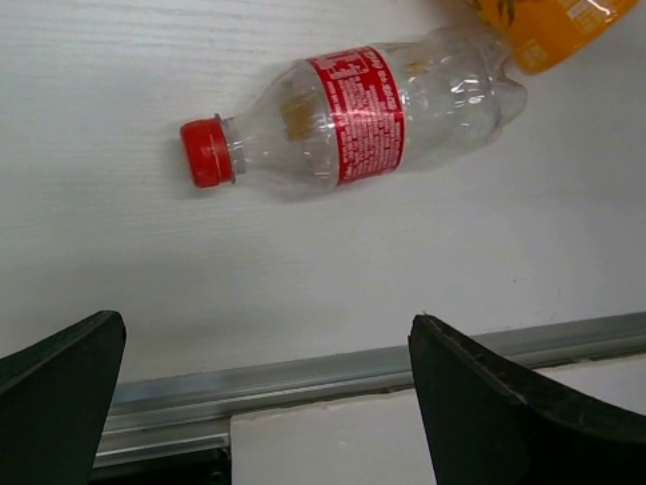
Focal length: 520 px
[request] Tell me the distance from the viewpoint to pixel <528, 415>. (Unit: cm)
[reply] 7.9
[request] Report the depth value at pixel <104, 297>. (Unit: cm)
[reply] 26.5
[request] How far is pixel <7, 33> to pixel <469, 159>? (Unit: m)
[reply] 0.245
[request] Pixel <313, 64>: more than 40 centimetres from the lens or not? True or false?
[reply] false
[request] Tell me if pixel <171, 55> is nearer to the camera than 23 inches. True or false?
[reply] true
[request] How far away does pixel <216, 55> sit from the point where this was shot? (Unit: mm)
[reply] 252
